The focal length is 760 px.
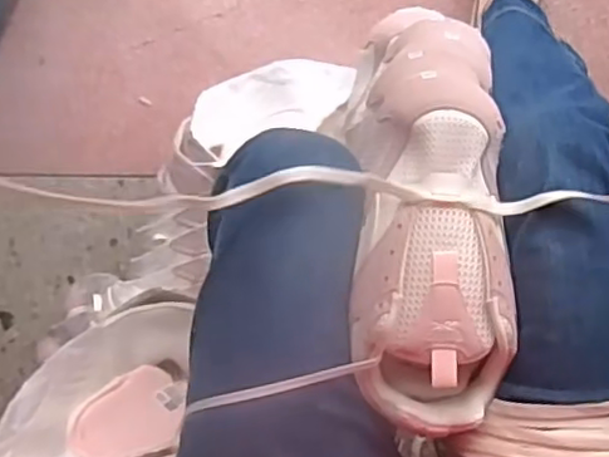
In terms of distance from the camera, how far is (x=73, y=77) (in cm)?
101.4

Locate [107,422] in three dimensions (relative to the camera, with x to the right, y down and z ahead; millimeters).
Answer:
(-156, 158, 656)

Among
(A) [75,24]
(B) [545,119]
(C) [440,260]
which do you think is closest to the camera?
(C) [440,260]

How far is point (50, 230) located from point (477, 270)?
676 millimetres

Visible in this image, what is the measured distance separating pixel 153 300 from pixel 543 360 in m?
0.382

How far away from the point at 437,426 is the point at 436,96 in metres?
0.214

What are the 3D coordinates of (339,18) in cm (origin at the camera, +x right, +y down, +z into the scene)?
(4.6, -26.0, 94.9)

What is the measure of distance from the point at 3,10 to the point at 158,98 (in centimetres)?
21.2

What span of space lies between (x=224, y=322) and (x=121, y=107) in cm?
56.7

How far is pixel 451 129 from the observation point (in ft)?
1.572

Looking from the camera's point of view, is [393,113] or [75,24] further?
[75,24]

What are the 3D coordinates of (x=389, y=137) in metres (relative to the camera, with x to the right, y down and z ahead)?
(0.058, -0.061, 0.509)

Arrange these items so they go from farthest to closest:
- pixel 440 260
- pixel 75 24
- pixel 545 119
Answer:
pixel 75 24
pixel 545 119
pixel 440 260

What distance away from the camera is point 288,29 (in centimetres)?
96.6

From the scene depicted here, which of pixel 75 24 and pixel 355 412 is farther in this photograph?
pixel 75 24

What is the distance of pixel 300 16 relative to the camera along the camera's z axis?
96.3 centimetres

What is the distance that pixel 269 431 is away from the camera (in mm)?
479

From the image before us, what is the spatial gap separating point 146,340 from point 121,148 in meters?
0.352

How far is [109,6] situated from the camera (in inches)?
39.59

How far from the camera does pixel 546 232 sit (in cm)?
47.7

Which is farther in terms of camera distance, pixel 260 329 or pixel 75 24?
pixel 75 24

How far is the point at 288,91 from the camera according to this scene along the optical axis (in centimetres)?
88.4

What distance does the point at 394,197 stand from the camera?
1.621 feet
